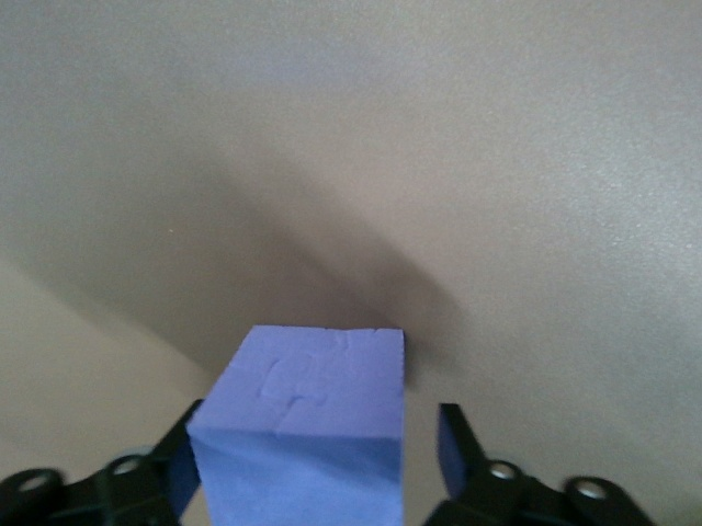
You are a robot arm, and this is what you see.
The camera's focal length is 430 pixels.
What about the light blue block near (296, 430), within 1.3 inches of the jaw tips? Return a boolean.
False
